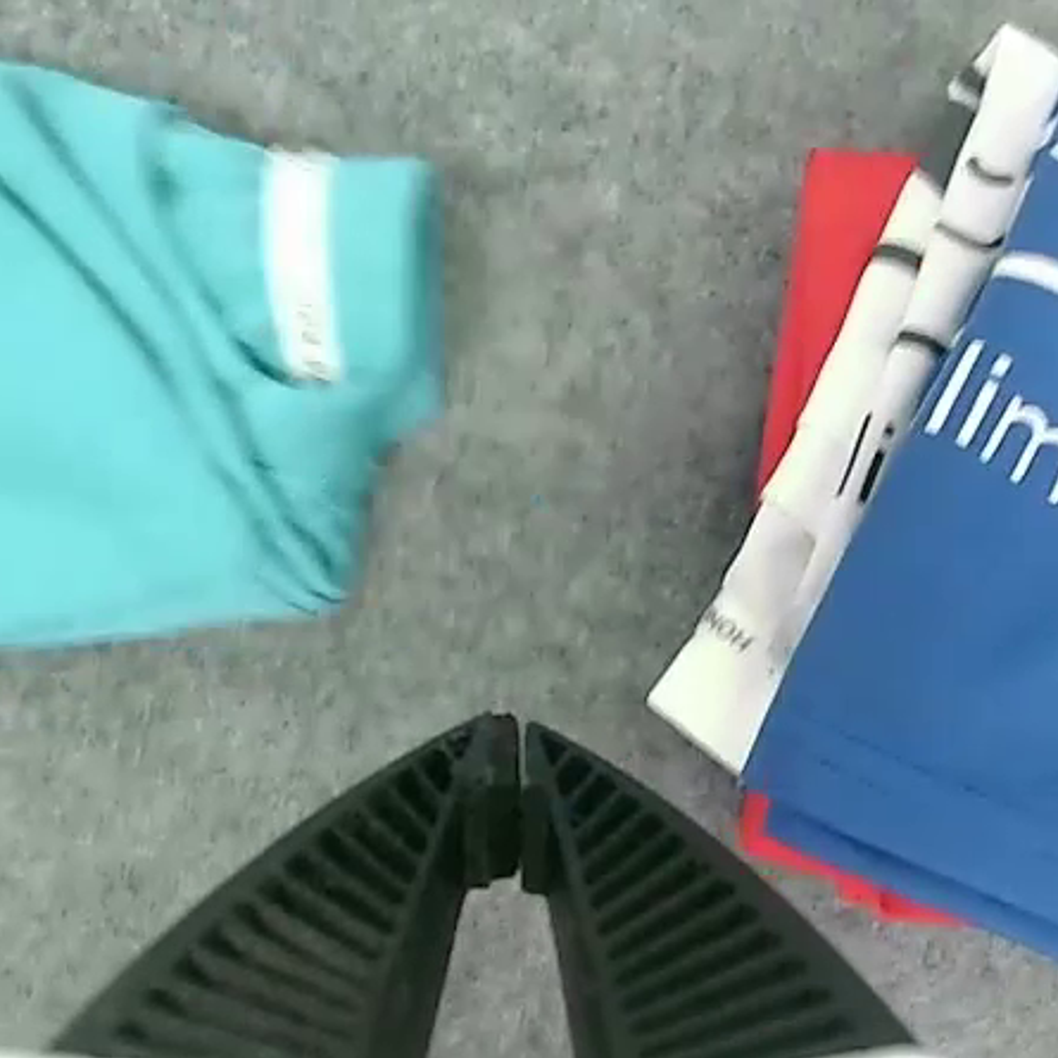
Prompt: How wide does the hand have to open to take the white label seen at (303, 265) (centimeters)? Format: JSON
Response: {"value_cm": 1.3}

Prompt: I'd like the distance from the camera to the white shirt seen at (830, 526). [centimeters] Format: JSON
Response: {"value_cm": 22.3}

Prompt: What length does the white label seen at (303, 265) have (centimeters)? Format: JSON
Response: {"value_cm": 4.5}

